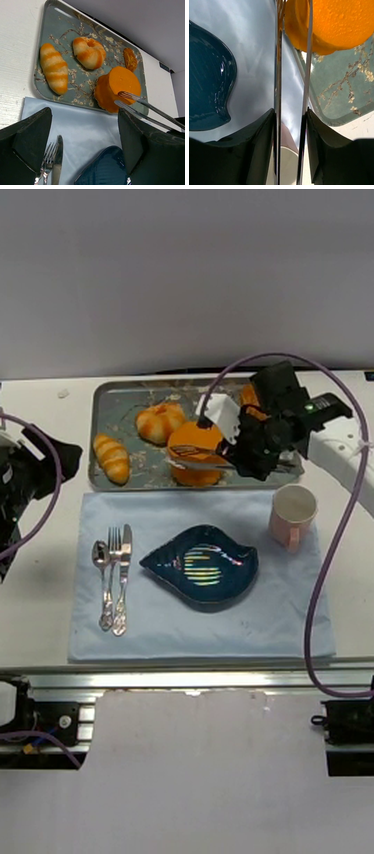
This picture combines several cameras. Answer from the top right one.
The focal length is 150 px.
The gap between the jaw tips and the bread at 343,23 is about 5.2 inches.
